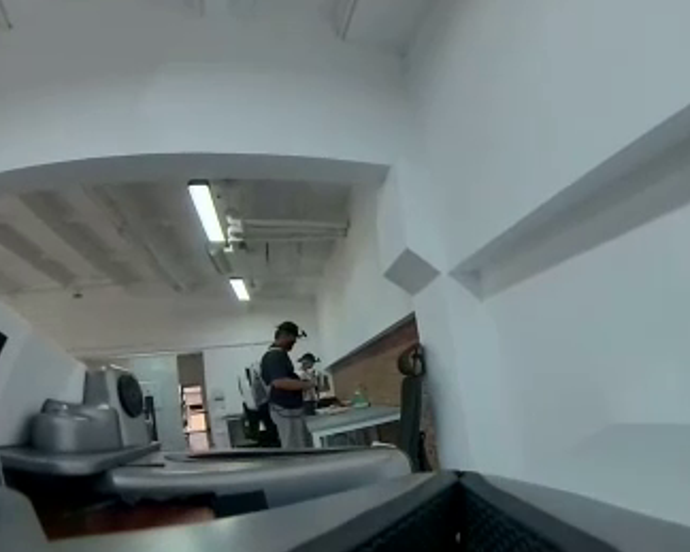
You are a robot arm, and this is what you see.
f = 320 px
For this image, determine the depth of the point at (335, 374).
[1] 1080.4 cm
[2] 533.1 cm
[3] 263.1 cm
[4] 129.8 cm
2
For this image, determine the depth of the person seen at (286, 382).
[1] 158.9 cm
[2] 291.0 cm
2
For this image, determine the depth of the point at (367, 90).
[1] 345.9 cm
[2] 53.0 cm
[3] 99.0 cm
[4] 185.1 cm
4
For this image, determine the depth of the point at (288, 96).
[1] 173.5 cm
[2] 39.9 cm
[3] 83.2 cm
1
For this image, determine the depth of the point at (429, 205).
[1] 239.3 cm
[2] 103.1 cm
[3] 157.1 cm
3
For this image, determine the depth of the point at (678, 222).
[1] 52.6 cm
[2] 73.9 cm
1
